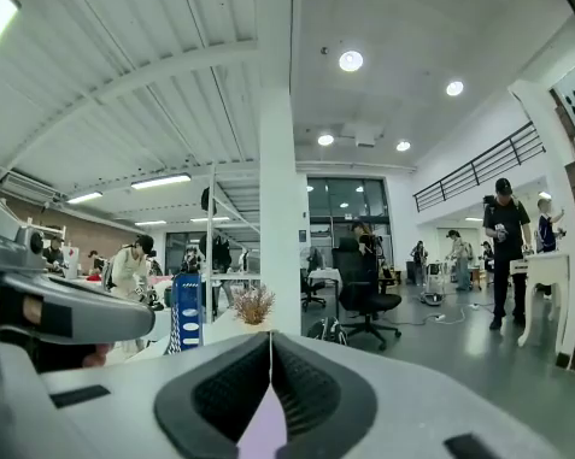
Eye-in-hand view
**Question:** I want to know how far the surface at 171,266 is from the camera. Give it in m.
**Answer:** 5.210

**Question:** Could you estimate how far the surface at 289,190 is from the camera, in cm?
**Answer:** 122.7

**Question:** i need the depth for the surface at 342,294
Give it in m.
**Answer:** 1.824

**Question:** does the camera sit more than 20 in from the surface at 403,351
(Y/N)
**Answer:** Y

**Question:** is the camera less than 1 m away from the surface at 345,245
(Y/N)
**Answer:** N

